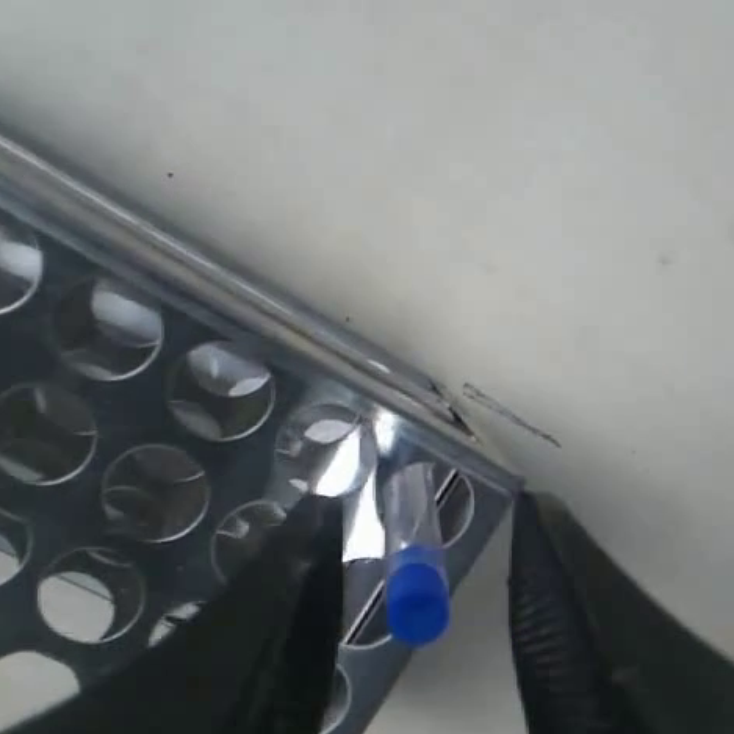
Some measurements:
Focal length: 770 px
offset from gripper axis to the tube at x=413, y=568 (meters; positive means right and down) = -0.003, 0.021
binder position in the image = Not in the image
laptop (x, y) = Not found
